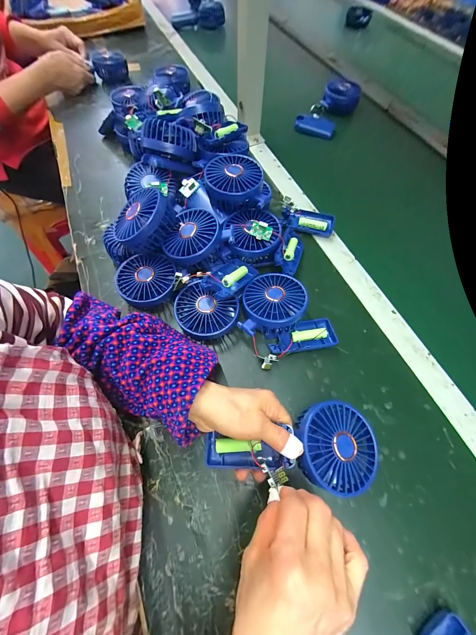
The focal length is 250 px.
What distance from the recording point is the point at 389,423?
12.23 inches

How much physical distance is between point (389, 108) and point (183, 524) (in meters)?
0.96

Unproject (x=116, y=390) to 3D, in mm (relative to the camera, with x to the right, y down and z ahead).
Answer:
(-138, 82, 281)

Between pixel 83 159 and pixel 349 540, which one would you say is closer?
pixel 349 540

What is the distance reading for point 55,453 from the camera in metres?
0.17

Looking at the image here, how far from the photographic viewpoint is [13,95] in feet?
1.86

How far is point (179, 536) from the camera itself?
265mm

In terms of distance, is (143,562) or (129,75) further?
(129,75)

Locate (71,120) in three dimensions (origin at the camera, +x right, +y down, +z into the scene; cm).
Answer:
(-38.6, -45.6, 57.3)

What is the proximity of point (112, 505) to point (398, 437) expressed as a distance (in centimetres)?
31.4

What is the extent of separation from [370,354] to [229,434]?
232 mm

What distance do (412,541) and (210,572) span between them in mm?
214

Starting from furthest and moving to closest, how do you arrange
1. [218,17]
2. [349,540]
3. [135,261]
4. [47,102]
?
1. [218,17]
2. [47,102]
3. [135,261]
4. [349,540]

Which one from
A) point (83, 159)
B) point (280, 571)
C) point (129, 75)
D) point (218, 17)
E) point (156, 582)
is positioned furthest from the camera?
point (218, 17)

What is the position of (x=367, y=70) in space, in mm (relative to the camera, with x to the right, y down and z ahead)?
(557, -1059, 1064)

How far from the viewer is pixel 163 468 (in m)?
0.29

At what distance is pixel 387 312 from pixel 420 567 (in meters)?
0.29

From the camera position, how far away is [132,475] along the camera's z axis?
9.38 inches

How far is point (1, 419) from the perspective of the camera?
0.501ft

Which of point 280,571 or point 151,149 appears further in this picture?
point 151,149

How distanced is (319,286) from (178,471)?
324mm

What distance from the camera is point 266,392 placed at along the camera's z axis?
266 mm

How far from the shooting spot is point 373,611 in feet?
0.79
